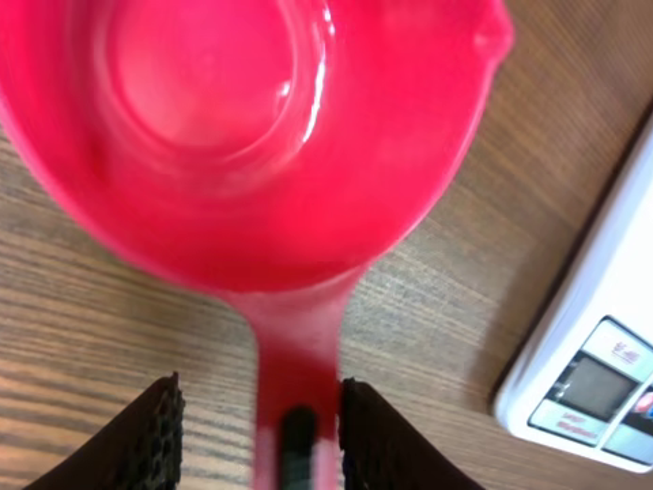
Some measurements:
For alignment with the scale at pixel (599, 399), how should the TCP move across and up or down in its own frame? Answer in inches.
right 5.8 in and down 2.9 in
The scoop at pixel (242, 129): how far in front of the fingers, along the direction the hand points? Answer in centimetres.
4.2 cm
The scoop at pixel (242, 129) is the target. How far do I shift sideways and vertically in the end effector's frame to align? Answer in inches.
left 0.2 in and up 1.9 in
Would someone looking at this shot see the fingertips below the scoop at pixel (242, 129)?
yes
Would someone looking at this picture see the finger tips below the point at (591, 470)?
no
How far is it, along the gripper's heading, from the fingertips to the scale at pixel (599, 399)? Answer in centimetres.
7.4 cm
